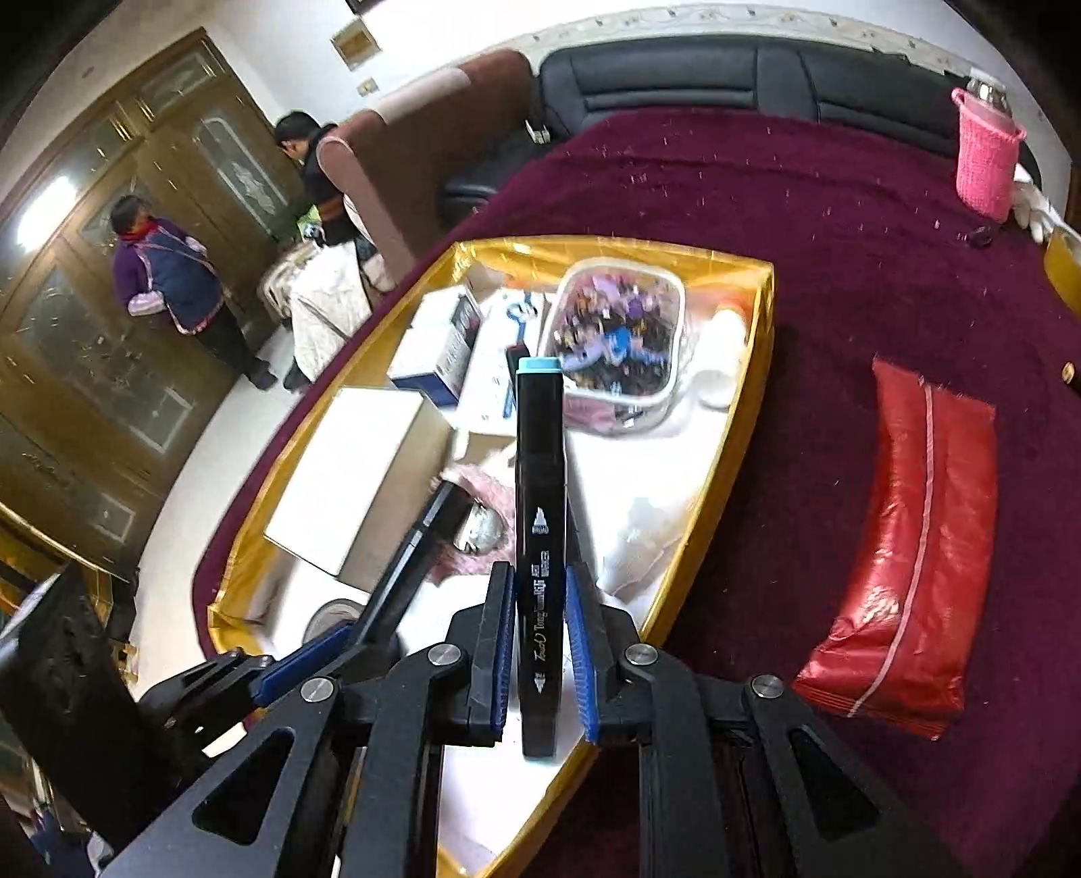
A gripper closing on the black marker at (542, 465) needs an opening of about 0.5 inches.
